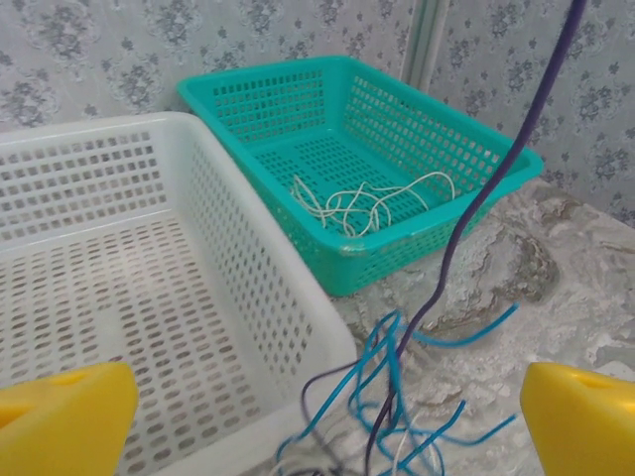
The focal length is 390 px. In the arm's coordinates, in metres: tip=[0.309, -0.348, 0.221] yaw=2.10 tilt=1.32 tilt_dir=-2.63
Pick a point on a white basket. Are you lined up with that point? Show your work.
White basket: at (146, 258)
Going straight down, the gripper lands: below the picture
Gap right in the picture: about -0.162 m
Gap up in the picture: about 0.229 m
Picture right, in the arm's axes = (cos(yaw), sin(yaw)) = (cos(2.10), sin(2.10)) = (-0.505, 0.863)
Picture up, in the arm's axes = (-sin(yaw), cos(yaw)) = (-0.863, -0.505)
Move = gap right * picture right + gap up * picture up = -0.162 * (-0.505, 0.863) + 0.229 * (-0.863, -0.505) = (-0.116, -0.255) m
Target = tip + move = (0.309, -0.348) + (-0.116, -0.255) = (0.193, -0.603) m
Length of the move = sqrt((-0.116)^2 + (-0.255)^2) = 0.280 m
Lined up (within 0.02 m)? 0.280 >= 0.02, so no
